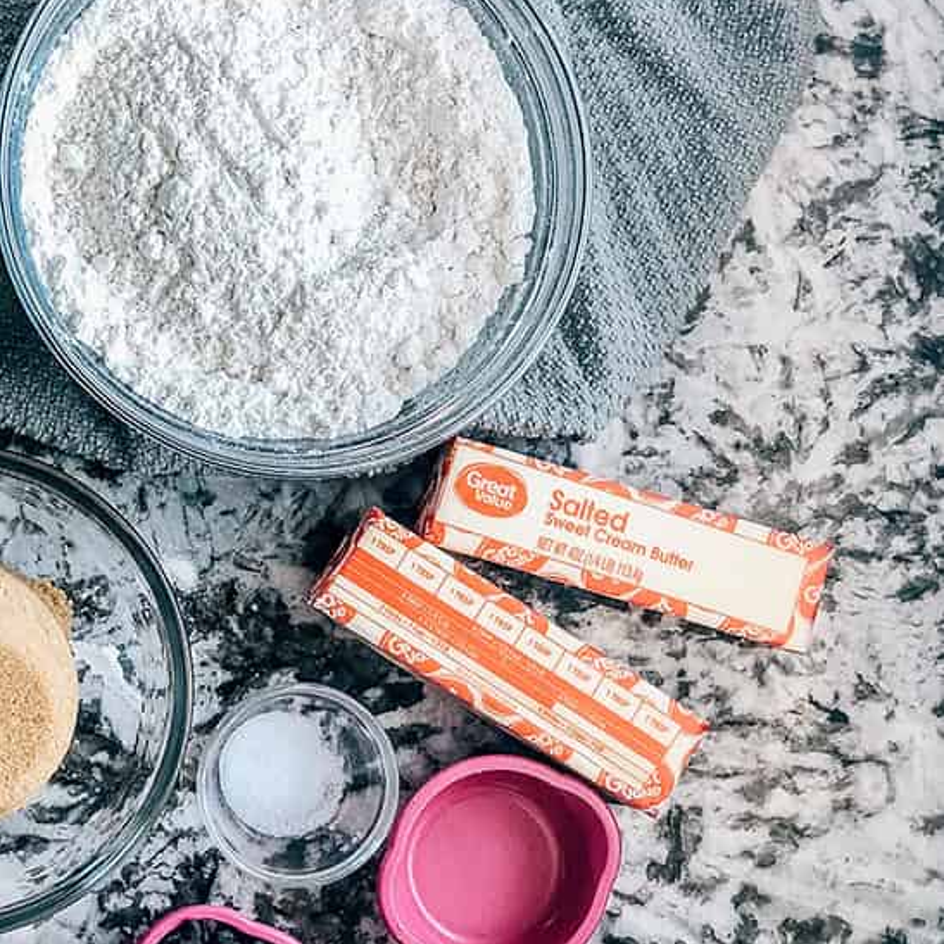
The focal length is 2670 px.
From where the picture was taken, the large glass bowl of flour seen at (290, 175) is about 75.1 centimeters away.
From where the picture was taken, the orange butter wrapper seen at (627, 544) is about 80.0 centimeters away.
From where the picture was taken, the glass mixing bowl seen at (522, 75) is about 78.4 centimeters away.
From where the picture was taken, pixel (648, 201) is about 80.8 centimeters away.
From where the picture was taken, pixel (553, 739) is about 80.0 centimeters away.
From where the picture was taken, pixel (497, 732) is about 82.1 centimeters away.
